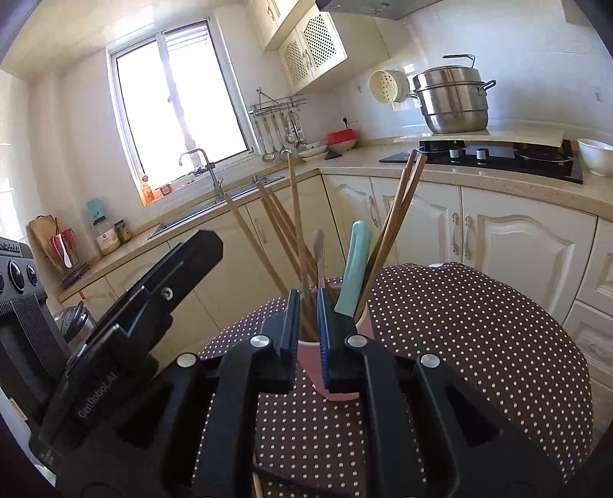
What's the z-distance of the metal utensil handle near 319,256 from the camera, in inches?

That's 9.4 inches.

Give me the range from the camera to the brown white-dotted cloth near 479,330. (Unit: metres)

Close to 0.221 metres.

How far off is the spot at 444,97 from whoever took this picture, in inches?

The camera is 24.1 inches from the spot at 444,97.

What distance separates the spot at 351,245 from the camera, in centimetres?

The spot at 351,245 sits about 20.4 centimetres away.

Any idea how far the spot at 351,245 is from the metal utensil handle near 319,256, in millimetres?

Best guess: 46 millimetres.

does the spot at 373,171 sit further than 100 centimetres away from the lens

no

